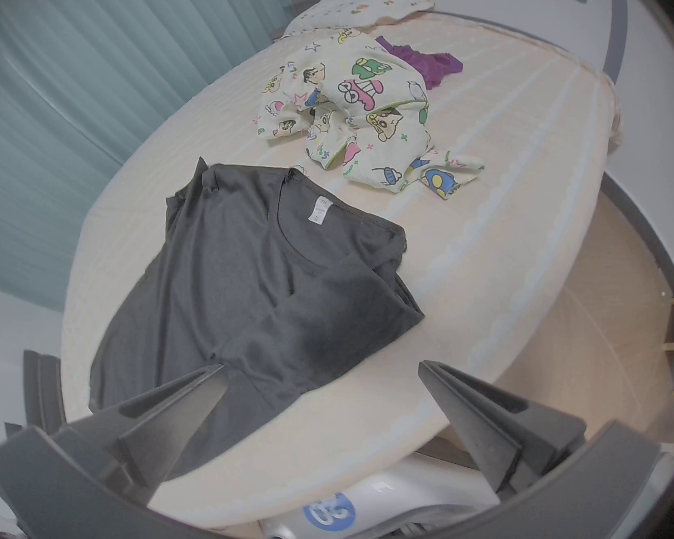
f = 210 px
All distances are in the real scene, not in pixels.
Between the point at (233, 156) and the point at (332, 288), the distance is 13 inches.
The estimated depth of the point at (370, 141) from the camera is 8 inches.
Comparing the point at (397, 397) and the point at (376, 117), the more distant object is the point at (376, 117).
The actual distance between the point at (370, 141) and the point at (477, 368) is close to 9 inches.
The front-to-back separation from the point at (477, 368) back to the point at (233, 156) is 7 inches.
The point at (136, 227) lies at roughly 14 inches from the camera.
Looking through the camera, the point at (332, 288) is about 7 inches away.
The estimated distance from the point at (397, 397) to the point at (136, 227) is 23 inches.
